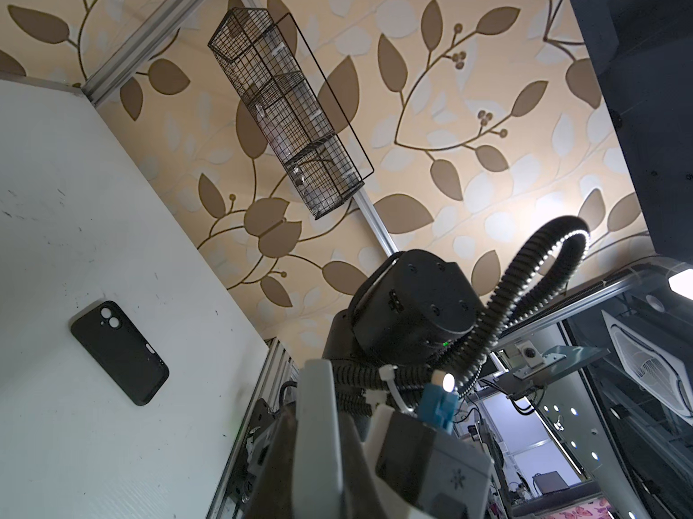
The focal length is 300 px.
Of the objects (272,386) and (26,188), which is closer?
(26,188)

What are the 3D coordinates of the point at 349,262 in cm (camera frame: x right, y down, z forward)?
(0.2, 0.7, 80.0)

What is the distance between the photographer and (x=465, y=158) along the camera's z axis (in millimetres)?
723

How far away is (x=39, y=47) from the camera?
0.482m

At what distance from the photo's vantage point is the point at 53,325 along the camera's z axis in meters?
0.356

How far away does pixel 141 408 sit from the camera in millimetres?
413

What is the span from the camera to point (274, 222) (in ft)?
2.530

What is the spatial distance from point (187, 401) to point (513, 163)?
0.814 meters

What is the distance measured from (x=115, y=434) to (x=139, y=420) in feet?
0.118

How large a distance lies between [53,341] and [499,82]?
0.894 m

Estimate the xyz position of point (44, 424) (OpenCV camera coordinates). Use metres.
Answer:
(-0.341, 0.175, 0.306)

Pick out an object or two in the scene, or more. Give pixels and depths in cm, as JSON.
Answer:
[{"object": "empty phone case", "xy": [119, 352], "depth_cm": 41.6}]

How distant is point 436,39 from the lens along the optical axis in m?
0.651

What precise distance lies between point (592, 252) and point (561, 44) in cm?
44.3

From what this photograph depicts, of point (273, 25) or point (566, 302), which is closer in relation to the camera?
point (273, 25)

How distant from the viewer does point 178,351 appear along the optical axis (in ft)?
1.707

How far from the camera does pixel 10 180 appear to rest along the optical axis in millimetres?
387

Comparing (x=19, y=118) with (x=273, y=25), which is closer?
(x=19, y=118)
